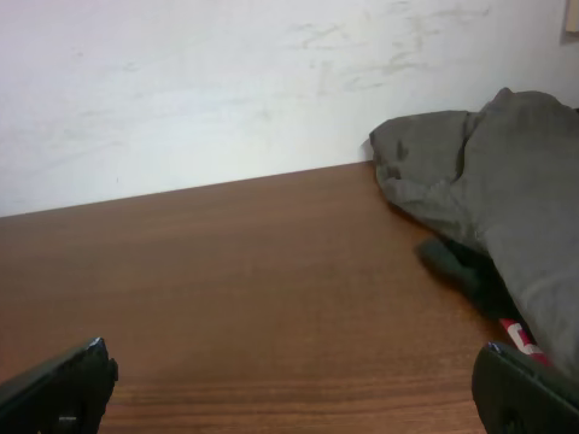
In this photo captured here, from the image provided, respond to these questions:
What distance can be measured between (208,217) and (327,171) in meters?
0.197

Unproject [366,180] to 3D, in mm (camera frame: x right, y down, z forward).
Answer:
(110, -53, 560)

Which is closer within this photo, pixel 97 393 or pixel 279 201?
pixel 97 393

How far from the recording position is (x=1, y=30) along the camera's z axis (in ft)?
1.784

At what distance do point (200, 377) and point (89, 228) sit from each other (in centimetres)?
37.6

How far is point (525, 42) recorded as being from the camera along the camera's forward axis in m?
0.524

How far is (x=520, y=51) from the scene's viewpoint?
530 millimetres

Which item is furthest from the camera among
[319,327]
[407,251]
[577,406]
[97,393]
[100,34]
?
[100,34]

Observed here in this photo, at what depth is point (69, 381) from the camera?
0.256 feet

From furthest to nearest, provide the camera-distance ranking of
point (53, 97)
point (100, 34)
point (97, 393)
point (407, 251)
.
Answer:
point (53, 97)
point (100, 34)
point (407, 251)
point (97, 393)

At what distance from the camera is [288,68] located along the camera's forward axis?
55.4 cm

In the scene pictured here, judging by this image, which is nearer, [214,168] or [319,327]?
[319,327]

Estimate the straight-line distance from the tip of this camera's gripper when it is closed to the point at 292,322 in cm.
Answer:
25.5

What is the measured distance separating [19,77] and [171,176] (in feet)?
0.847

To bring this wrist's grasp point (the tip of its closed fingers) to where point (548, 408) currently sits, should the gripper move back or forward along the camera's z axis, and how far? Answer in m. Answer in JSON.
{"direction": "back", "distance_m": 0.026}

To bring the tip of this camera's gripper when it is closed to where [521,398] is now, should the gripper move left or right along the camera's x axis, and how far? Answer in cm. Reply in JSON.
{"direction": "right", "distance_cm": 4.5}

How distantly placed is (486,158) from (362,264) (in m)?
0.180

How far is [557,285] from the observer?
10.03 inches

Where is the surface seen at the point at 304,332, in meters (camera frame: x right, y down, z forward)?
(0.013, 0.097, 0.331)

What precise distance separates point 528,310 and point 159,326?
1.002 feet

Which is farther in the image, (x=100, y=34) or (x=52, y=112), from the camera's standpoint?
(x=52, y=112)

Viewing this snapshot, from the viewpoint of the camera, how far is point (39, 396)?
69 mm

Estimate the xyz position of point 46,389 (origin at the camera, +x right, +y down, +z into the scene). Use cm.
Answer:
(-4.4, 3.1, 7.1)

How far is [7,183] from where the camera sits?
0.665 metres

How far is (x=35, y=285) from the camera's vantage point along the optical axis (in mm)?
474

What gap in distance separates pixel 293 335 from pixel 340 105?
14.56 inches

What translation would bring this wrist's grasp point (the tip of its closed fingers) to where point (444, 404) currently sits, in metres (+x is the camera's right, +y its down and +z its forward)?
(0.101, 0.088, 0.158)
